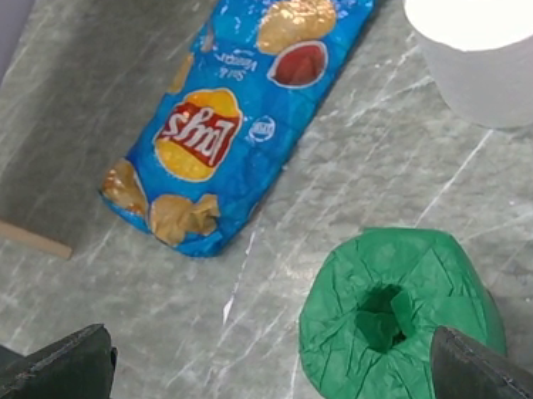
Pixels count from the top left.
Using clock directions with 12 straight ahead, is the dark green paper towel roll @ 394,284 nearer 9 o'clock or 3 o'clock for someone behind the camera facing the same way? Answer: 3 o'clock
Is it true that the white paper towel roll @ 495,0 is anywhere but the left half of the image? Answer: yes
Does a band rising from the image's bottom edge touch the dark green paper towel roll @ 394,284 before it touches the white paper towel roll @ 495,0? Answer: yes
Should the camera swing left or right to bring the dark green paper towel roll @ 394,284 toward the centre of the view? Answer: right
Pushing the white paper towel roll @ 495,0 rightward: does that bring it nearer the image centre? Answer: no
